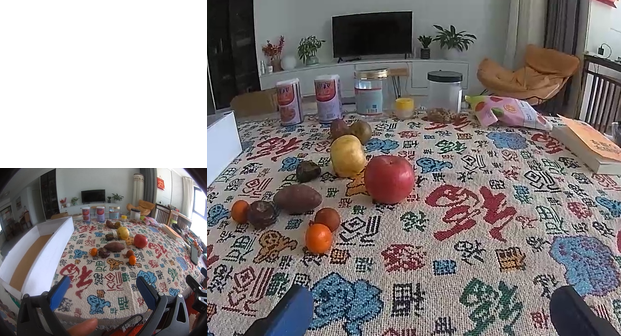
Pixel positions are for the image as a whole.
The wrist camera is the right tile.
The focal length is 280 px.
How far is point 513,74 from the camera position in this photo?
90.97 inches

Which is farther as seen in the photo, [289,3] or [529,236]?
[289,3]

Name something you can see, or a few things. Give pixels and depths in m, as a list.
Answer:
- book (599, 151): 0.475 m
- snack bag (510, 113): 0.643 m
- red apple (388, 179): 0.361 m
- sweet potato (298, 198): 0.346 m
- yellow pear (347, 155): 0.419 m

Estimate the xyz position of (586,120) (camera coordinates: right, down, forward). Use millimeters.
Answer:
(1521, -475, 2153)

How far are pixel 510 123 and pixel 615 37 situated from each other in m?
2.447

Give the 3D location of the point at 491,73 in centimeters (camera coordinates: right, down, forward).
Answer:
(62.5, -79.5, 216.2)

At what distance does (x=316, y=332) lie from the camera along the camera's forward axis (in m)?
0.206

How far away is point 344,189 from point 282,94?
415 millimetres

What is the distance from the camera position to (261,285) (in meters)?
0.251

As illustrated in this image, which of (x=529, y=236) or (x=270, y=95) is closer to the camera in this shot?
(x=529, y=236)

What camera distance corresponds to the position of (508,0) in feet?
8.701

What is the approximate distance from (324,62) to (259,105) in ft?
2.881

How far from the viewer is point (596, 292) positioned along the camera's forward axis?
0.231 m

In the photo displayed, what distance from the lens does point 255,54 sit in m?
2.795

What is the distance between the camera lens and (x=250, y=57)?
281.0cm

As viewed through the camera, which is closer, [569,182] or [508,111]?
[569,182]

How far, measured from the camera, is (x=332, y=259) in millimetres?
289

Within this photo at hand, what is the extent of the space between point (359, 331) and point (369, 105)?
0.552m
